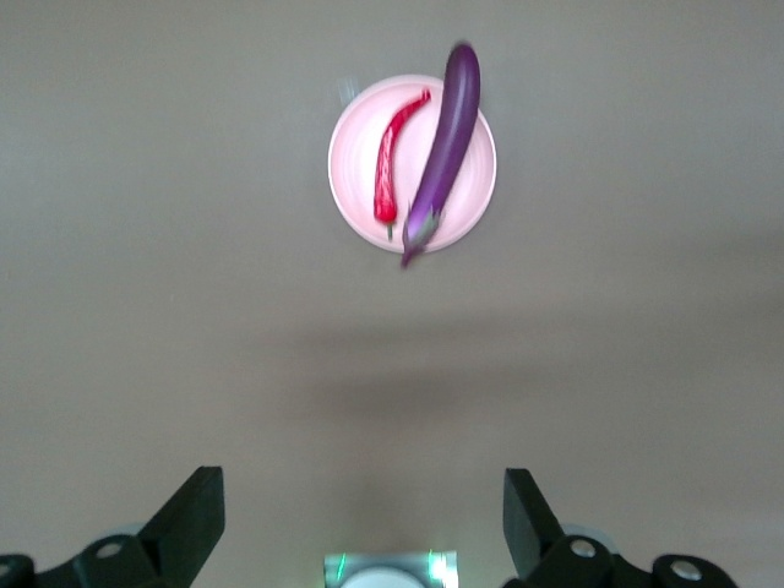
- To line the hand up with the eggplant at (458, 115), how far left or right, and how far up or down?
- 0.075 m to the right, then 0.223 m up
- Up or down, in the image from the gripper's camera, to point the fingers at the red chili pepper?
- up
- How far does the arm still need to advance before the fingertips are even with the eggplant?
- roughly 0.349 m
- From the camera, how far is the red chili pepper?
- roughly 0.569 m
